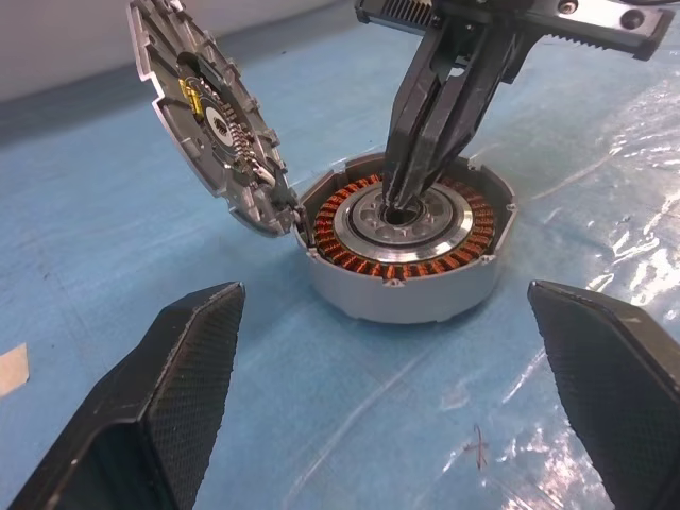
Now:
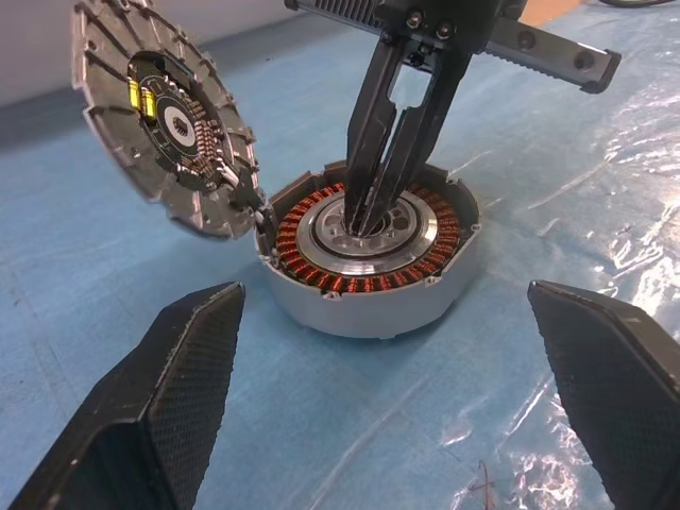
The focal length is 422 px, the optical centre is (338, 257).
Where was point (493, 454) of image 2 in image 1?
[487, 419]
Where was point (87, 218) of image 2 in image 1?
[110, 201]
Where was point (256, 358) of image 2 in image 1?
[269, 330]
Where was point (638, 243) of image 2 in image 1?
[636, 233]
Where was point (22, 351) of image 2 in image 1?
[53, 319]
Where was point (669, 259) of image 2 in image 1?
[665, 249]
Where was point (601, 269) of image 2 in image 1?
[599, 256]
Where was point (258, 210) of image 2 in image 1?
moved
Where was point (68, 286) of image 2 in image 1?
[94, 262]
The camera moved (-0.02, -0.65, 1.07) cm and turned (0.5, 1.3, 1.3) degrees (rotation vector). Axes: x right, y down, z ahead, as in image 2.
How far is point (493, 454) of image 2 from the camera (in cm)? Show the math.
Match in image 1: (487, 419)
Lens distortion: small
With the camera's turn undone = (487, 419) rotated by (-0.5, -1.3, -1.3) degrees = (480, 419)
Disparity in y = 419 − 454 = -35 px
Pixels from centre = 419 − 257 = 162 px
Depth = (focal length × move down − pixels from centre × move ahead) / disparity = (422 × (-0.65) − 162 × 1.07) / (-35) = (-274.3 − 173.34) / (-35) = -447.64 / (-35) = 12.8 cm
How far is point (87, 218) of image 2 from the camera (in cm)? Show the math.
Match in image 1: (110, 201)
Lens distortion: small
With the camera's turn undone = (110, 201) rotated by (-0.5, -1.3, -1.3) degrees = (97, 209)
Disparity in x = 97 − 87 = 10 px
Pixels from centre = 97 − 338 = -241 px
Depth = (focal length × move right − pixels from centre × move ahead) / disparity = (422 × (-0.02) − (-241) × 1.07) / 10 = (-8.44 − (-257.87)) / 10 = 249.43 / 10 = 24.9 cm
